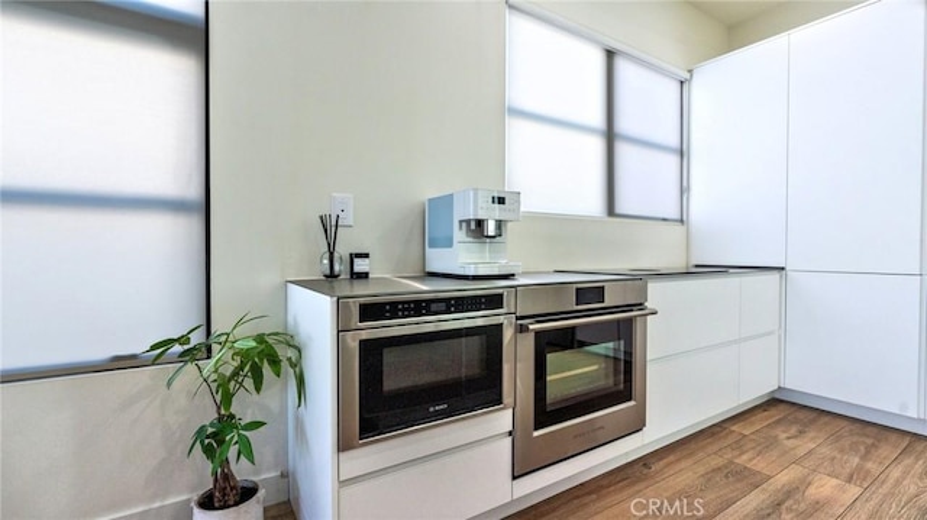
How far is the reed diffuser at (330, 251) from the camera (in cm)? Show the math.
Edges: (329, 213), (331, 278)
Actual size ≈ 27.2 cm
Size in pixels = √((331 - 329)² + (278 - 213)²) = 65 px
Focal length ≈ 430 px
Depth = focal length × actual size / size in pixels = 430 × 27.2 / 65 = 179.9 cm
